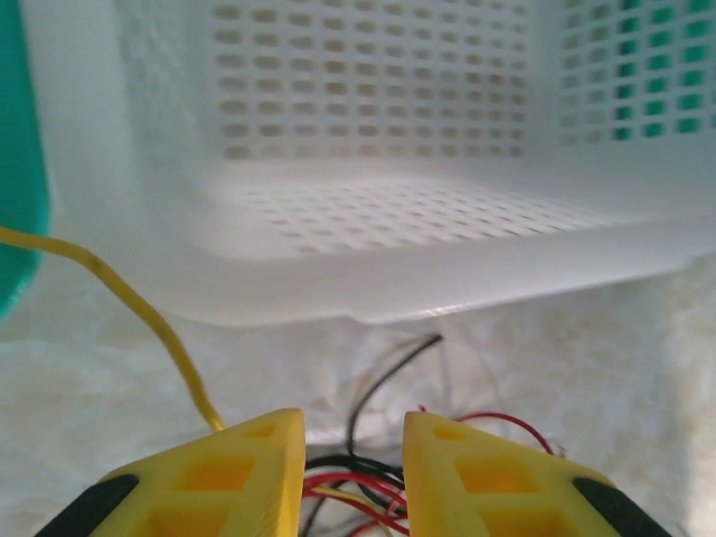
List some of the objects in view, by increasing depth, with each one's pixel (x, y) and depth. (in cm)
1. white plastic basket: [241, 161], 19.3 cm
2. red wire: [313, 481], 23.0 cm
3. yellow wire: [330, 492], 23.4 cm
4. black wire: [350, 461], 23.8 cm
5. red wire: [375, 515], 23.9 cm

